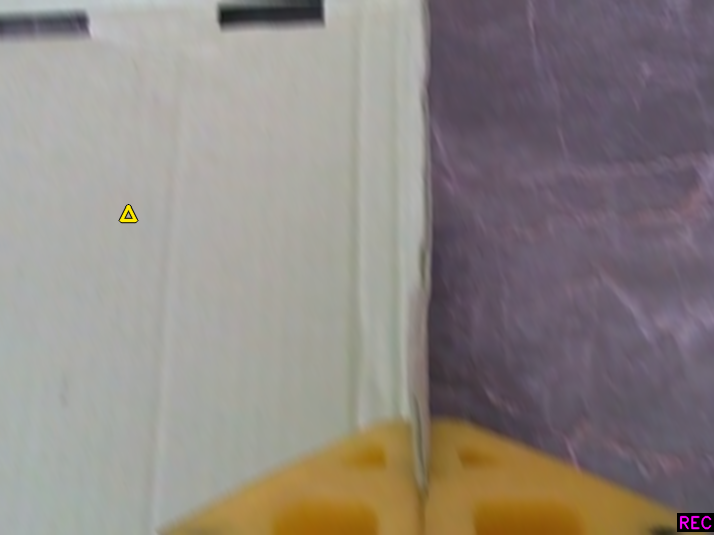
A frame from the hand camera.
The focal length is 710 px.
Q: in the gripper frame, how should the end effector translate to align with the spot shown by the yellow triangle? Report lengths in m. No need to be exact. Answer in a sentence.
To face the spot shown by the yellow triangle head-on, the hand should translate 0.06 meters left and 0.01 meters up.

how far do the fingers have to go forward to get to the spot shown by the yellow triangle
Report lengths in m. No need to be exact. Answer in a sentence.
The forward distance from the fingertips along the approach axis to the spot shown by the yellow triangle is 0.05 meters.

